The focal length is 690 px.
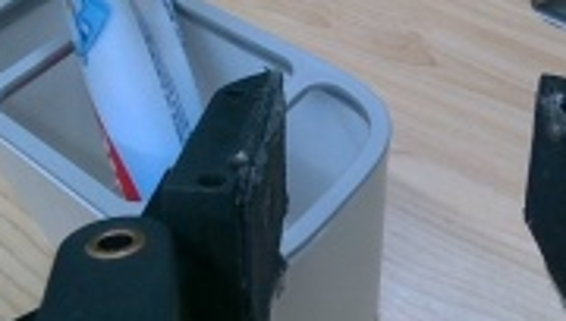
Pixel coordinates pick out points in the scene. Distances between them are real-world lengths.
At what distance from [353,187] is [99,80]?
8.3 centimetres

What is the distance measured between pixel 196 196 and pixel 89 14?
14.0 cm

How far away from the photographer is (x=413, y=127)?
33.7cm

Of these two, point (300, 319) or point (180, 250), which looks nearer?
point (180, 250)

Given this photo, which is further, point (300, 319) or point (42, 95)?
point (42, 95)

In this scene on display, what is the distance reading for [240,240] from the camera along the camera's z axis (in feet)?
0.25

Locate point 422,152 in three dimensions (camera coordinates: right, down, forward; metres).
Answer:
(0.068, -0.004, 0.326)

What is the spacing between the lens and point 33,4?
0.25 m

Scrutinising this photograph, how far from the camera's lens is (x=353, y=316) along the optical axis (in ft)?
0.80

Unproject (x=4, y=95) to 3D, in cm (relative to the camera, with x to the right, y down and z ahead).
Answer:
(-8.6, -2.1, 22.1)

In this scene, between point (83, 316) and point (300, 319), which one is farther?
point (300, 319)

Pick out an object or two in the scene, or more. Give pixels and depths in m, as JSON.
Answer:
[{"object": "holder", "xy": [1, 99], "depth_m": 0.220}]

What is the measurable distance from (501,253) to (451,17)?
155 millimetres

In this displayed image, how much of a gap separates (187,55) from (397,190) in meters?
0.12

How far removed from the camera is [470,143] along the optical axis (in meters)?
0.33

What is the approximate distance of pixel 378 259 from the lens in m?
0.24

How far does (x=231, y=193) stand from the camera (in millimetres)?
75

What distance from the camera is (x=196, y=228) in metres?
0.08
